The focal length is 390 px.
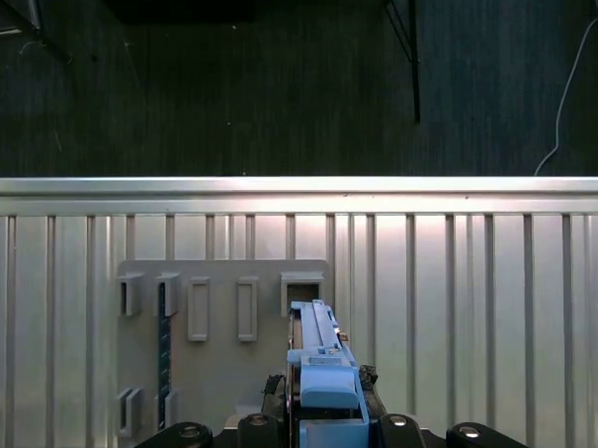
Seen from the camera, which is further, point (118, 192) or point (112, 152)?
point (112, 152)

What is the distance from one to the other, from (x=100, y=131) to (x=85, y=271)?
97.9 centimetres

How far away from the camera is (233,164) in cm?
120.7

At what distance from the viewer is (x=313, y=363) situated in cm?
13.7

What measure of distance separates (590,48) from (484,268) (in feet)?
4.197

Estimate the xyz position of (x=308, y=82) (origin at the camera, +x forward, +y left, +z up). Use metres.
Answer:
(1.217, -0.031, 0.439)

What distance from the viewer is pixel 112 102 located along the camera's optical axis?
120.9 cm

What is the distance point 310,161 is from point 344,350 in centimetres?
107.5

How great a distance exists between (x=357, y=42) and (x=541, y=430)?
1.141 m

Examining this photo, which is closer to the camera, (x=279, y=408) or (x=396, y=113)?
(x=279, y=408)

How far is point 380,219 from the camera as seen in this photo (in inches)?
15.34

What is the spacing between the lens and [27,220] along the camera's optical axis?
381mm

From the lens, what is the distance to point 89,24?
121.4 centimetres

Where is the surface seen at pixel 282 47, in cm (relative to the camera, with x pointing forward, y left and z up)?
(121.9, 5.2, 54.8)

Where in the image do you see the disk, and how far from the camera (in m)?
(319,368), 0.132 m

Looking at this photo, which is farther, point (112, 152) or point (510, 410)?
point (112, 152)

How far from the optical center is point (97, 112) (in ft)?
3.961

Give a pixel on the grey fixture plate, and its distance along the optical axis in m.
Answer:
[217,331], 0.371 m

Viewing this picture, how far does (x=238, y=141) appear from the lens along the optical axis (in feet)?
3.968
